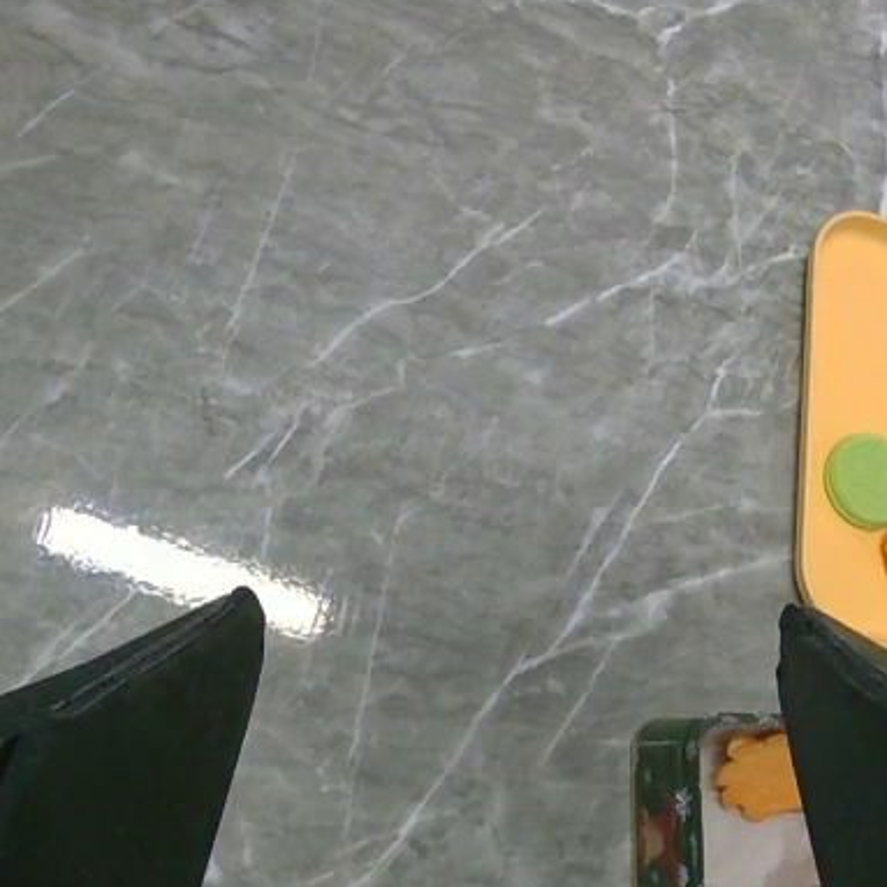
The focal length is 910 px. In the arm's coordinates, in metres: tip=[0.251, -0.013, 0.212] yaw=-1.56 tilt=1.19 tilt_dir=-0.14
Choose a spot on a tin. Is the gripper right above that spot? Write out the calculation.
Tin: pixel (668, 878)
Where the gripper would land: (347, 705)
Gap right in the picture ≈ 0.114 m
Gap up in the picture ≈ -0.060 m
Picture right, in the arm's axes = (cos(yaw), sin(yaw)) = (cos(-1.56), sin(-1.56)) = (0.011, -1.000)
Picture up, in the arm's axes = (-sin(yaw), cos(yaw)) = (1.000, 0.011)
Move = gap right · picture right + gap up · picture up = 0.114 · (0.011, -1.000) + (-0.060) · (1.000, 0.011) = (-0.059, -0.115) m
New position = tip + move = (0.251, -0.013) + (-0.059, -0.115) = (0.192, -0.128) m
Distance to move = √((-0.059)² + (-0.115)²) = 0.129 m
Lined up (within 0.02 m)? 0.129 ≥ 0.02, so no
